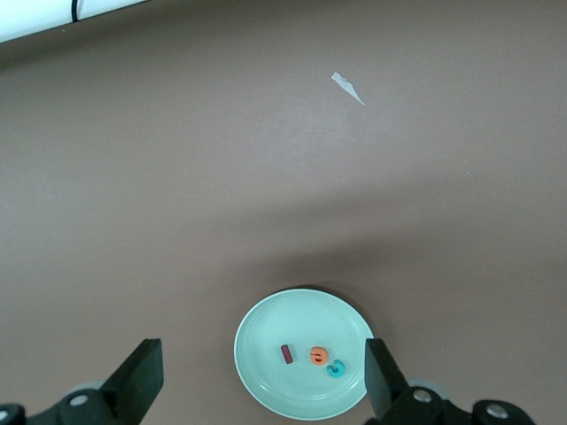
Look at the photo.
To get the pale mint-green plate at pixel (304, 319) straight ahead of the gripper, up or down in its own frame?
down
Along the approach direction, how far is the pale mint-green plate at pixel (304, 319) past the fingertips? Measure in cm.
31.1 cm
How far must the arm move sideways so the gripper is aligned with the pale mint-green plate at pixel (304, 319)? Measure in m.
right: 0.035 m
